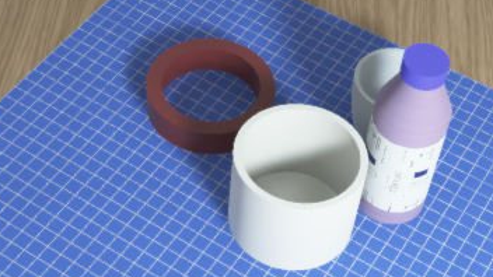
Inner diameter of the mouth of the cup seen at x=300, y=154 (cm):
8.1
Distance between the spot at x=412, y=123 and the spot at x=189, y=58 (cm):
22.1
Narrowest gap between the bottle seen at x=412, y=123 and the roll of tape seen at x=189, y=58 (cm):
8.2
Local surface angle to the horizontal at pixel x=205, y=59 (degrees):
90
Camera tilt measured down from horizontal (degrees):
50
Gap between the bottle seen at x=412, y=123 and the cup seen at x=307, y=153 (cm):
0.6
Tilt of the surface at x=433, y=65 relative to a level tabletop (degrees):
0
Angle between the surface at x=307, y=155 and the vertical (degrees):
0
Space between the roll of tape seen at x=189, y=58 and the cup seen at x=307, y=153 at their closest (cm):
2.6
